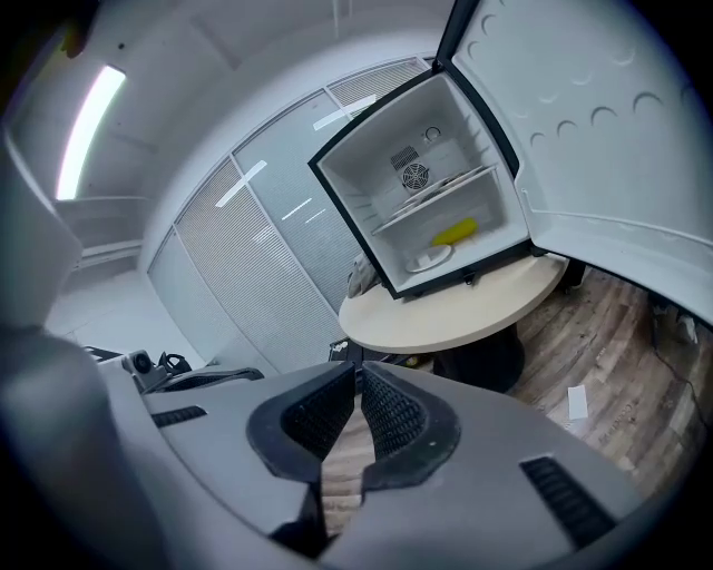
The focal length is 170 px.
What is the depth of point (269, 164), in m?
1.272
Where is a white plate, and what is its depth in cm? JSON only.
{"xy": [429, 258], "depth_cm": 47.5}
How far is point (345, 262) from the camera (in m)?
1.465
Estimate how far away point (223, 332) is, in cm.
175.3
